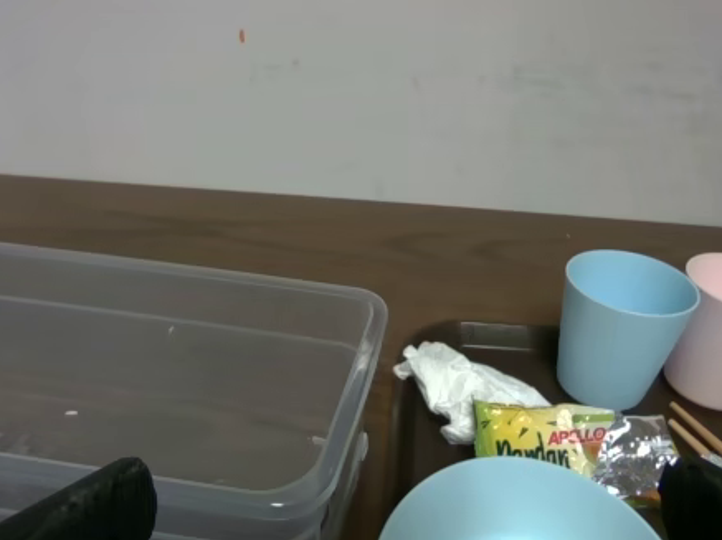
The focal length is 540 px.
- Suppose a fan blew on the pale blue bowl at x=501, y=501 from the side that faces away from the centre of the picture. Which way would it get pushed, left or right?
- Left
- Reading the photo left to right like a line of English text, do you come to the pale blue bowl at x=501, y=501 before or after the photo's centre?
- After
